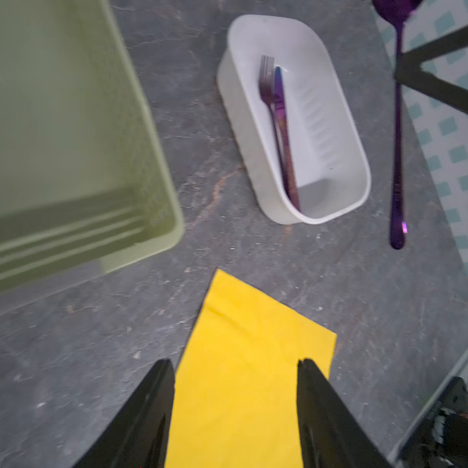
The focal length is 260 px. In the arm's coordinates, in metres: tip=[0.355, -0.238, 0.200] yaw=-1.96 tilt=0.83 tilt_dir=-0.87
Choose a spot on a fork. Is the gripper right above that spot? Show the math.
Fork: at (269, 96)
Going straight down, the gripper lands at: (144, 327)
Gap right in the picture: about 0.150 m
Gap up in the picture: about 0.292 m
Picture right, in the arm's axes = (cos(yaw), sin(yaw)) = (cos(-1.96), sin(-1.96)) = (-0.379, -0.925)
Picture up, in the arm's axes = (-sin(yaw), cos(yaw)) = (0.925, -0.379)
Move = gap right * picture right + gap up * picture up = 0.150 * (-0.379, -0.925) + 0.292 * (0.925, -0.379) = (0.213, -0.249) m
New position = tip + move = (0.355, -0.238) + (0.213, -0.249) = (0.568, -0.487) m
Length of the move = sqrt(0.213^2 + (-0.249)^2) = 0.328 m
Lined up (within 0.02 m)? 0.328 >= 0.02, so no
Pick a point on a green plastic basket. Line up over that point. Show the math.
Green plastic basket: at (14, 181)
Going straight down, the gripper lands at: (144, 327)
Gap right in the picture: about -0.119 m
Gap up in the picture: about 0.119 m
Picture right, in the arm's axes = (cos(yaw), sin(yaw)) = (cos(-1.96), sin(-1.96)) = (-0.379, -0.925)
Picture up, in the arm's axes = (-sin(yaw), cos(yaw)) = (0.925, -0.379)
Move = gap right * picture right + gap up * picture up = -0.119 * (-0.379, -0.925) + 0.119 * (0.925, -0.379) = (0.155, 0.065) m
New position = tip + move = (0.355, -0.238) + (0.155, 0.065) = (0.510, -0.173) m
Length of the move = sqrt(0.155^2 + 0.065^2) = 0.168 m
Lined up before the move (within 0.02 m)? 0.168 >= 0.02, so no
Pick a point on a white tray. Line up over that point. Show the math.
White tray: at (331, 168)
Going straight down, the gripper lands at: (144, 327)
Gap right in the picture: about 0.254 m
Gap up in the picture: about 0.203 m
Picture right, in the arm's axes = (cos(yaw), sin(yaw)) = (cos(-1.96), sin(-1.96)) = (-0.379, -0.925)
Picture up, in the arm's axes = (-sin(yaw), cos(yaw)) = (0.925, -0.379)
Move = gap right * picture right + gap up * picture up = 0.254 * (-0.379, -0.925) + 0.203 * (0.925, -0.379) = (0.092, -0.312) m
New position = tip + move = (0.355, -0.238) + (0.092, -0.312) = (0.447, -0.550) m
Length of the move = sqrt(0.092^2 + (-0.312)^2) = 0.325 m
Lined up before the move (within 0.02 m)? 0.325 >= 0.02, so no
